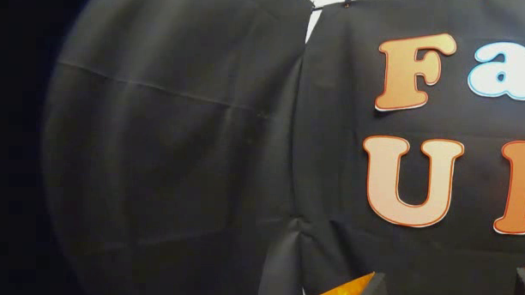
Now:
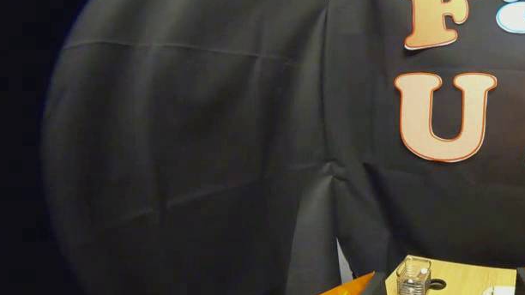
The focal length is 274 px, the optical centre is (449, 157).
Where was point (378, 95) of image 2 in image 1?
[348, 153]
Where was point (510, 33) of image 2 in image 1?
[481, 97]
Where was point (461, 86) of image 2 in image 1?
[428, 152]
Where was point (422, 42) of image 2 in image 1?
[392, 103]
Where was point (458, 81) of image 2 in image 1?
[426, 147]
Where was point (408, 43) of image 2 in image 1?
[379, 103]
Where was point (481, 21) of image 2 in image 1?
[453, 82]
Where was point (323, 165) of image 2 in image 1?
[290, 220]
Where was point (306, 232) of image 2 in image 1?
[271, 285]
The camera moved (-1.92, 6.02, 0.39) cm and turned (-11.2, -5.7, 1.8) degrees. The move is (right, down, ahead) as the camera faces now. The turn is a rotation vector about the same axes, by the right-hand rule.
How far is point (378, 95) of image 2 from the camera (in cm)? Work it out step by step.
Match in image 1: (348, 153)
Lens distortion: too large to triangulate
Depth ≈ 90.4 cm
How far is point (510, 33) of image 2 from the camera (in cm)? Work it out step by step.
Match in image 1: (481, 97)
Lens distortion: too large to triangulate
Depth ≈ 75.9 cm
